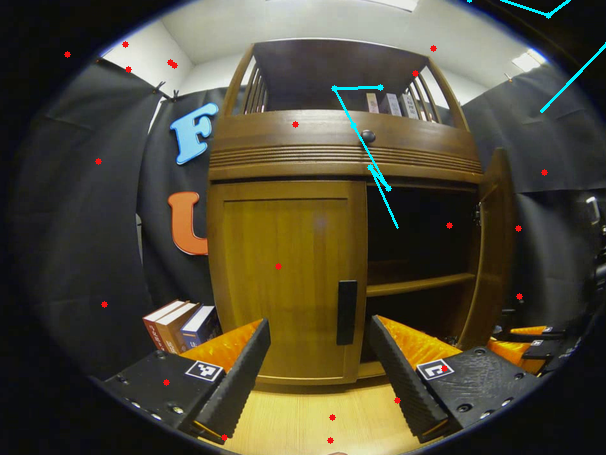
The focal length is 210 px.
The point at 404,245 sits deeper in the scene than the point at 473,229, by 26.0 centimetres.
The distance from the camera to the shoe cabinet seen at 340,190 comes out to 31.8 centimetres.
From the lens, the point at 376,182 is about 31.8 centimetres away.
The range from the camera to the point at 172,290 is 75.2 centimetres.
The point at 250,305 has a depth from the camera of 33.0 centimetres.
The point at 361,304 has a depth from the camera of 33.0 centimetres.
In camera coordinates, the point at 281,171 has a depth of 31.1 centimetres.
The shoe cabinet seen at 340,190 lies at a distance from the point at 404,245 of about 39.6 centimetres.
